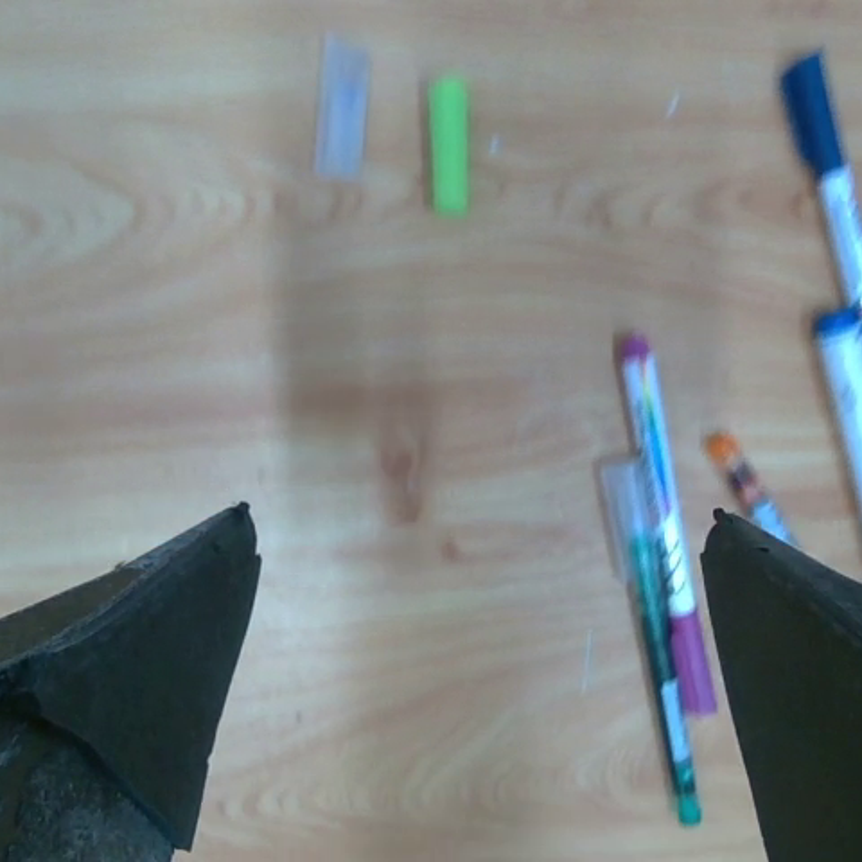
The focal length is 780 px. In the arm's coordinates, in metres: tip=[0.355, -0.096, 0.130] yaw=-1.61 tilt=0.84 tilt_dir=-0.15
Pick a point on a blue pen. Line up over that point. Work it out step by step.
Blue pen: pixel (805, 85)
Spot straight below the gripper: (441, 466)
Gap right in the image ≈ 0.123 m
Gap up in the image ≈ 0.132 m
Image right, in the arm's axes = (cos(yaw), sin(yaw)) = (cos(-1.61), sin(-1.61)) = (-0.039, -0.999)
Image up, in the arm's axes = (-sin(yaw), cos(yaw)) = (0.999, -0.039)
Move = gap right · image right + gap up · image up = 0.123 · (-0.039, -0.999) + 0.132 · (0.999, -0.039) = (0.127, -0.128) m
New position = tip + move = (0.355, -0.096) + (0.127, -0.128) = (0.482, -0.224) m
Length of the move = √(0.127² + (-0.128)²) = 0.180 m
Lined up before the move (within 0.02 m)? 0.180 ≥ 0.02, so no
